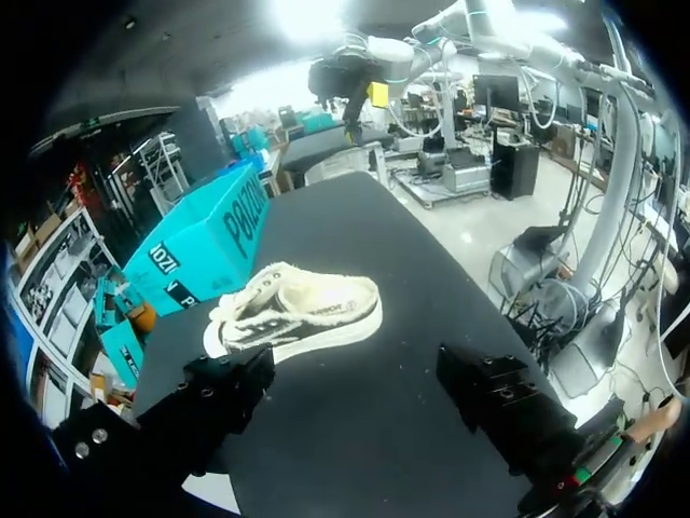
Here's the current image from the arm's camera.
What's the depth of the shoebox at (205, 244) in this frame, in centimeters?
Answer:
~32 cm
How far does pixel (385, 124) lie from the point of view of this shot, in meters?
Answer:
~3.75 m
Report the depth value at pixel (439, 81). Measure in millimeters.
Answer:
~1260 mm
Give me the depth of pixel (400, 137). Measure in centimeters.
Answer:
~278 cm
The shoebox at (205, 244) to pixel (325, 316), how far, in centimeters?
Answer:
~25 cm
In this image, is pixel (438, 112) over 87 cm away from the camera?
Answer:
Yes
